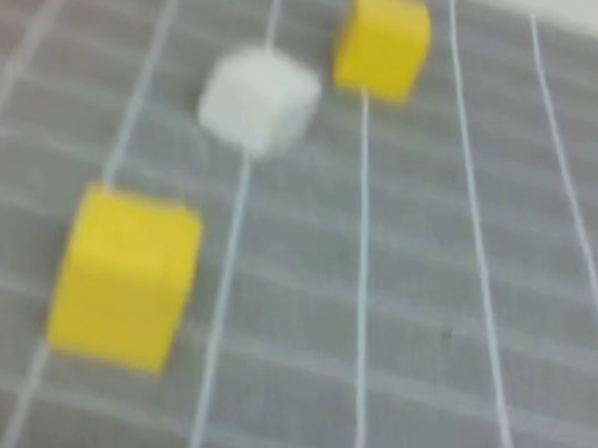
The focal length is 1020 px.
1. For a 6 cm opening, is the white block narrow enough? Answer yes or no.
yes
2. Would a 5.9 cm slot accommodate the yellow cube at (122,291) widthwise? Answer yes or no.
yes
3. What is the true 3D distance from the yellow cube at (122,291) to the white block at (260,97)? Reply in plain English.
distance from the yellow cube at (122,291) to the white block at (260,97) is roughly 13.4 cm
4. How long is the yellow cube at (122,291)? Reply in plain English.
Measured along its longest side, the yellow cube at (122,291) is about 4.8 cm.
